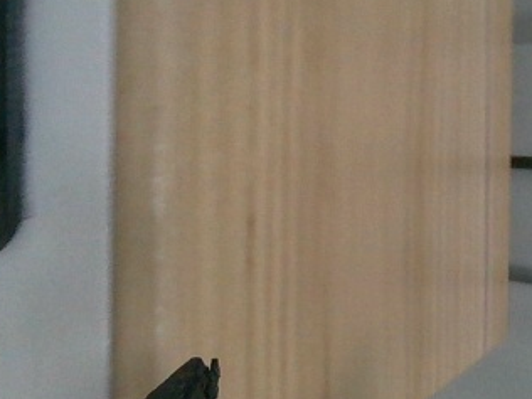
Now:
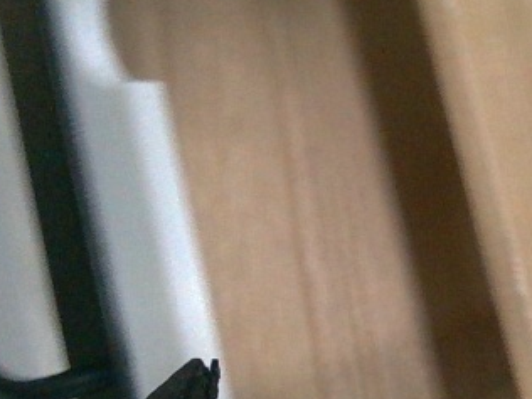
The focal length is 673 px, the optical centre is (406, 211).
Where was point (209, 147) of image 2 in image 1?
out of view
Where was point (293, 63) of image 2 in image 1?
out of view
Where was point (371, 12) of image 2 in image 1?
out of view
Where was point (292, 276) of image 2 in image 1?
out of view
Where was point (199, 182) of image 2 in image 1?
out of view
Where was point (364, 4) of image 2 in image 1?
out of view
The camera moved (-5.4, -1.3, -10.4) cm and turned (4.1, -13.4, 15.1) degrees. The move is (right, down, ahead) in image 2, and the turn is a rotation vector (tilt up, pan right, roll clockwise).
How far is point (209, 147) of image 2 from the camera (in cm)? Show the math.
In image 1: out of view, so can't triangulate
Depth ≈ 24.9 cm
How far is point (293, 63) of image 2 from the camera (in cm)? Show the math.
In image 1: out of view, so can't triangulate
Depth ≈ 29.5 cm
